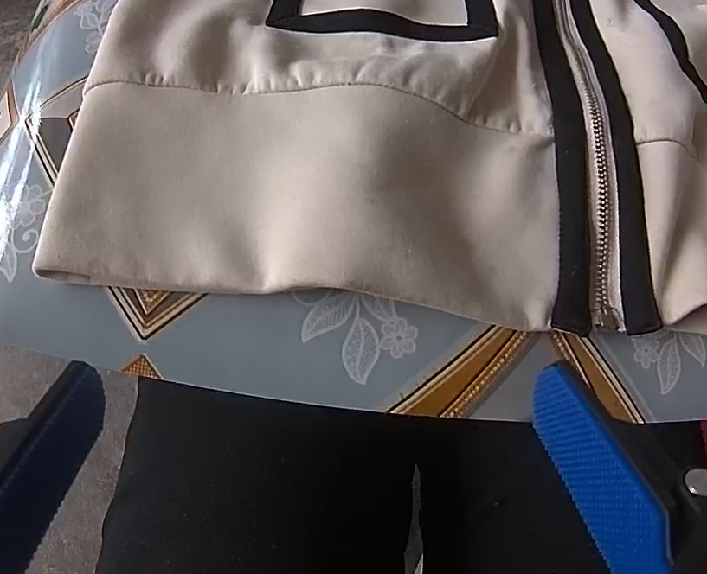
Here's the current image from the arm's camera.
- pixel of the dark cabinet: Dark cabinet not visible
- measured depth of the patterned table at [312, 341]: 0.194 m
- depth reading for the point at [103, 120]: 0.201 m
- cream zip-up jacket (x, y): [399, 125]
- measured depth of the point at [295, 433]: 0.237 m
